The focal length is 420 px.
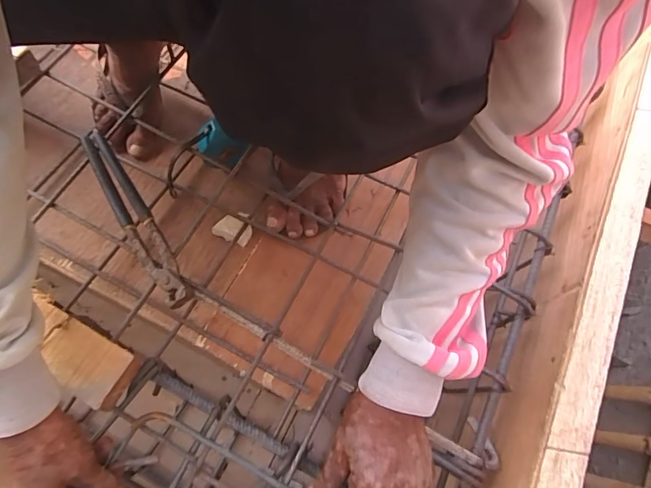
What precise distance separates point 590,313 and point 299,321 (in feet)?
1.069

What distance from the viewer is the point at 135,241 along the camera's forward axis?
18.35 inches

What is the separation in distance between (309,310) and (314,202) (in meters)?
0.144

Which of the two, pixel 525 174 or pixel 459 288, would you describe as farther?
pixel 459 288

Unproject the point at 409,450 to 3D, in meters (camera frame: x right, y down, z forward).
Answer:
(0.071, 0.175, 0.364)

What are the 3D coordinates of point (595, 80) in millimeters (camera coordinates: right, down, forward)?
(153, -93, 251)

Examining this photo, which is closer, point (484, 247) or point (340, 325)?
point (484, 247)

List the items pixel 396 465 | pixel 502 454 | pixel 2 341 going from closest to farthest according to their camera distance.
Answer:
1. pixel 2 341
2. pixel 396 465
3. pixel 502 454

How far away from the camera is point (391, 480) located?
1.139 ft

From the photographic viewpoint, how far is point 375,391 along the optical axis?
36.3 cm

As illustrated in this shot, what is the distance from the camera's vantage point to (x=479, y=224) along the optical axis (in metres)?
0.336

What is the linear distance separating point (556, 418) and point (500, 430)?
7.8 centimetres

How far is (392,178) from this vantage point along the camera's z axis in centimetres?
62.1

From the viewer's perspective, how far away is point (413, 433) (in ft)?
1.207

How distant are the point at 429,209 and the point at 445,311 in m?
0.085

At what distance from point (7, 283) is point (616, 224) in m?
0.626

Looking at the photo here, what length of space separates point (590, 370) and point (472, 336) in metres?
0.168

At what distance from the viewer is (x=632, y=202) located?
537 millimetres

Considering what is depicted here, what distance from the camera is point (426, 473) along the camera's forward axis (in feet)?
1.195

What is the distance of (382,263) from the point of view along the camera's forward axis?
584 mm

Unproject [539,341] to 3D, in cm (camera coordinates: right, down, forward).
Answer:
(24.9, 11.4, 51.1)

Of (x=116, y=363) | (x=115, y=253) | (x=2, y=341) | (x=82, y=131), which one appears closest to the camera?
(x=2, y=341)

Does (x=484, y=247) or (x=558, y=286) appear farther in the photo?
(x=558, y=286)
